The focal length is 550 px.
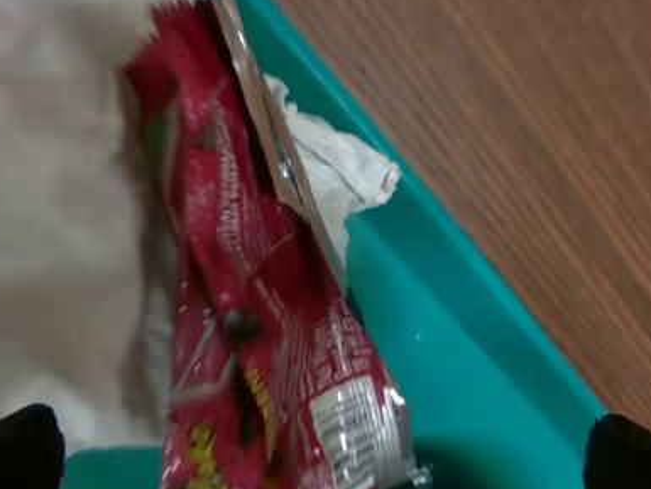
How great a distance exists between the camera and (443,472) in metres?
0.180

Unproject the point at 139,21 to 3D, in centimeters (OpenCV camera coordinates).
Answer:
(-4.1, -4.9, 12.0)

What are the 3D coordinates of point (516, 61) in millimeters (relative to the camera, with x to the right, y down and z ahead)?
(58, -55, 166)

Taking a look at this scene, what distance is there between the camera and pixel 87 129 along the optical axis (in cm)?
12.2

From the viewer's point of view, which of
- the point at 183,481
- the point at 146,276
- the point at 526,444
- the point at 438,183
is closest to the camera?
the point at 183,481

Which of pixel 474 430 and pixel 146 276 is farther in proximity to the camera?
pixel 474 430

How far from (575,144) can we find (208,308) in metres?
0.137

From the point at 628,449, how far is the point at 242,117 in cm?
8.5

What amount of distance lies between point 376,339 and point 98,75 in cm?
10.0

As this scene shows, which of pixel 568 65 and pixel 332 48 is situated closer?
pixel 332 48

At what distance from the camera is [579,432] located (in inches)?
7.59

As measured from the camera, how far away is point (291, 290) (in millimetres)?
113

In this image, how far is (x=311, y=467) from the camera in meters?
0.126

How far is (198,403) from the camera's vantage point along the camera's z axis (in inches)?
4.15

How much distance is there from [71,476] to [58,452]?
0.162ft

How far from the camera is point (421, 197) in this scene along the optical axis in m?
0.142

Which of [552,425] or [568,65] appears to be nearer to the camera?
[568,65]

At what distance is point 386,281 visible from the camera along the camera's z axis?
0.518 ft

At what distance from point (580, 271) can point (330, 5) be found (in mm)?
124

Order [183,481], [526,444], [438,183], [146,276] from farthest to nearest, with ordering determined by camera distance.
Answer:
[526,444] > [438,183] > [146,276] > [183,481]

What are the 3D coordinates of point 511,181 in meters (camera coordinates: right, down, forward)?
(0.059, -0.020, 0.173)

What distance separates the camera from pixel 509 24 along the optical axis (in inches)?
6.39

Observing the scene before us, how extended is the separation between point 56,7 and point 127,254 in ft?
0.182
